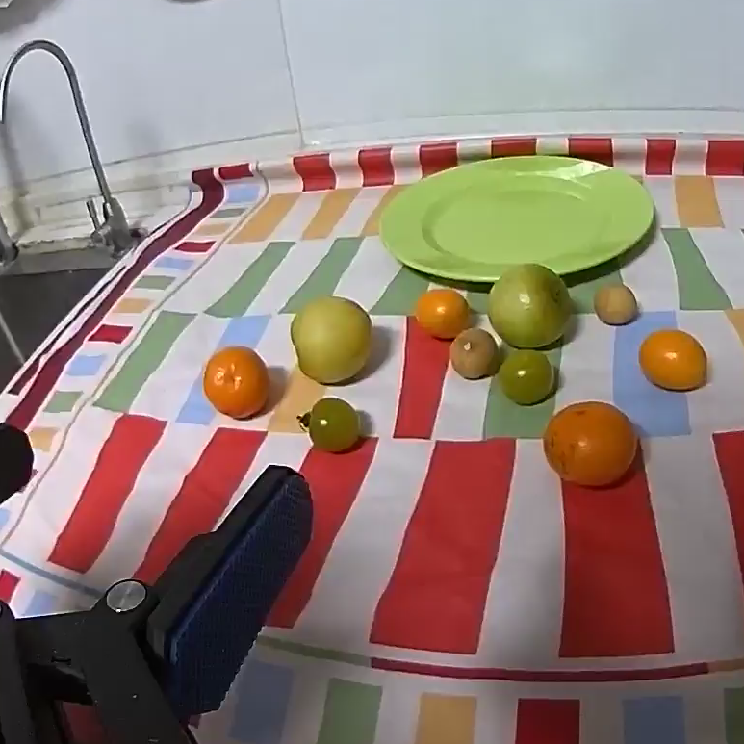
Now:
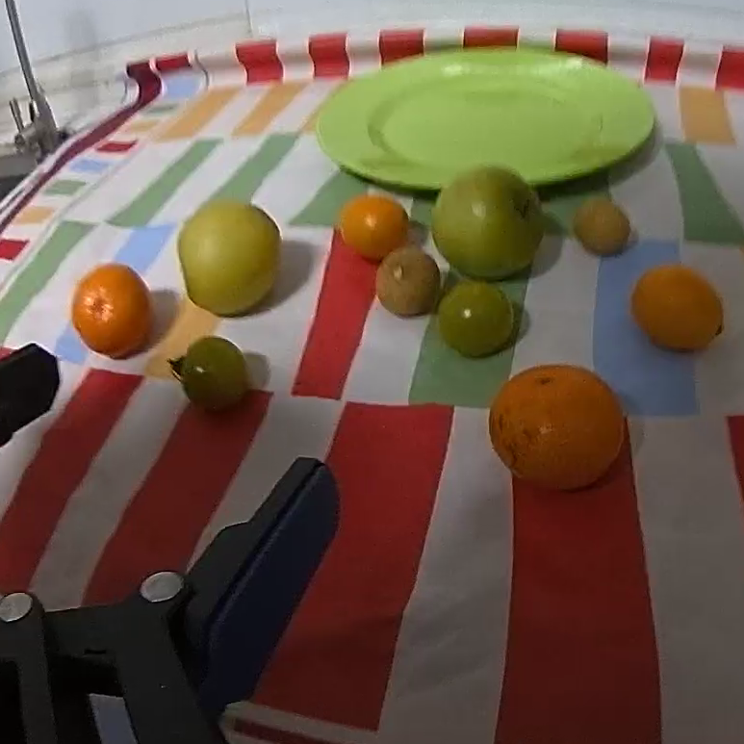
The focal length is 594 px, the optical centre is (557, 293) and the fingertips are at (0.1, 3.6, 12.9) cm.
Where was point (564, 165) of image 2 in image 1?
[583, 256]
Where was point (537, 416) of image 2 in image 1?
[577, 435]
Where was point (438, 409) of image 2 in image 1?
[504, 441]
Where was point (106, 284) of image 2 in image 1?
[234, 361]
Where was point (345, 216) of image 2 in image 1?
[418, 305]
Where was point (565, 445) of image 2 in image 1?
[597, 453]
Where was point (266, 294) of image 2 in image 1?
[363, 366]
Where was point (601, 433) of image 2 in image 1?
[622, 446]
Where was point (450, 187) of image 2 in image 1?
[500, 281]
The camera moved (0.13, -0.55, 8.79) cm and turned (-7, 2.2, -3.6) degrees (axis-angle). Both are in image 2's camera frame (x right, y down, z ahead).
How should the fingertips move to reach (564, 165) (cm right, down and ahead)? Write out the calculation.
In image 1: (583, 256)
Lens distortion: too large to triangulate
Depth ≈ 31.9 cm
Right of the camera = (x − centre x) × depth / focal length = (564 − 557) × 31.9 / 594 = 0.4 cm
Down from the camera = (y − centre y) × depth / focal length = (165 − 293) × 31.9 / 594 = -6.9 cm
Offset = (right, down, depth) − fingertips = (0.4, -6.9, 31.9) − (0.1, 3.6, 12.9) = (0.3, -10.5, 19.0) cm
Between the fingers? no
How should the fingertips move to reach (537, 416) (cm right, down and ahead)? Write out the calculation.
In image 1: (577, 435)
Lens distortion: small
Without the rotation = (577, 435) rotated by (7, -2.2, 3.6) degrees = (547, 360)
Shift in y = 360 − 416 = -56 px
Pixels from centre = 360 − 293 = 67 px
Depth = (focal length × move down − pixels from centre × move ahead) / shift = (594 × (-0.55) − 67 × 8.79) / (-56) = (-326.7 − 588.93) / (-56) = -915.63 / (-56) = 16.4 cm
Right of the camera = (x − centre x) × depth / focal length = (537 − 557) × 16.4 / 594 = -0.6 cm
Down from the camera = (y − centre y) × depth / focal length = (416 − 293) × 16.4 / 594 = 3.4 cm
Offset = (right, down, depth) − fingertips = (-0.6, 3.4, 16.4) − (0.1, 3.6, 12.9) = (-0.7, -0.2, 3.5) cm
Between the fingers? no
